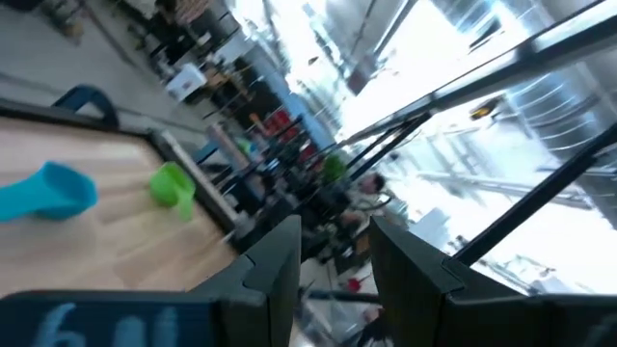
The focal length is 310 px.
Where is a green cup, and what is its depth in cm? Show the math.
Location: (172, 186)
Edge pixels: (156, 172), (192, 208)
Size in pixels = sqrt((192 - 156)**2 + (208 - 172)**2) = 51 px
Physical size ~ 9.8 cm
Distance = focal length * physical size / size in pixels = 310 * 9.8 / 51 = 59.6 cm
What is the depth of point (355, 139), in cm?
510.4
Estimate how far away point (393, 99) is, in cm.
485.4
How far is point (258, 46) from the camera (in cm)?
531.9
